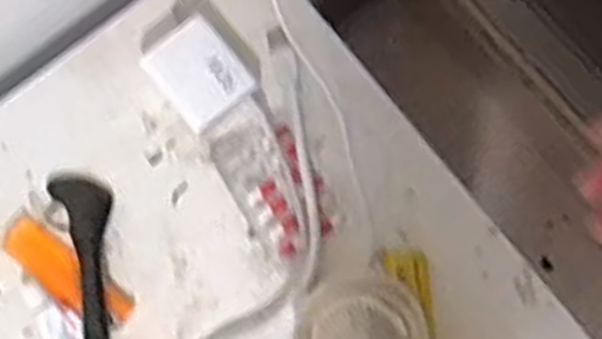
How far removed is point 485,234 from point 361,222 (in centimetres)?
7.3

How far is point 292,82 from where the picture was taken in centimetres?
57.0

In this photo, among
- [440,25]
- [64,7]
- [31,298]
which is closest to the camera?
[31,298]

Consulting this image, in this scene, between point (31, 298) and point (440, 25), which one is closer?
point (31, 298)

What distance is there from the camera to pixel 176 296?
55.6 centimetres

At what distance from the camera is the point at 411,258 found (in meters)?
0.56

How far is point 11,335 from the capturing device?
0.55 metres

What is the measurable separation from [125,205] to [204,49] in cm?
10.5

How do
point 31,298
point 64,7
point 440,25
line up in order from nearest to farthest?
point 31,298
point 64,7
point 440,25

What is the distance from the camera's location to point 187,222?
1.847ft

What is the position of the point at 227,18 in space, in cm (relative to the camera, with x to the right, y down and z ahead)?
(-4.5, -9.3, 58.8)

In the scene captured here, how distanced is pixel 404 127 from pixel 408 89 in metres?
0.50

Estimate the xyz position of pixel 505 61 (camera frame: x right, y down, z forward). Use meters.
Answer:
(0.203, -0.108, 0.975)

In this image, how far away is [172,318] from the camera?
0.56 m

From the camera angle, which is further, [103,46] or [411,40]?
[411,40]

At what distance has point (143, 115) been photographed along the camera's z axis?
0.57 m

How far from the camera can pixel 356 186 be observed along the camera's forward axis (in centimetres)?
56.6

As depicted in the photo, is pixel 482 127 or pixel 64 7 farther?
pixel 482 127

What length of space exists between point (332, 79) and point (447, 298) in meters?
0.14

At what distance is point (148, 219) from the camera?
56.3 cm

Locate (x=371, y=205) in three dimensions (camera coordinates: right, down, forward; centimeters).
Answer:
(4.1, 2.1, 56.9)

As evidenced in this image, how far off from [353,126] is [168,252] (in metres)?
0.13

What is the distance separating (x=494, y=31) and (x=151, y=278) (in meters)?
0.54
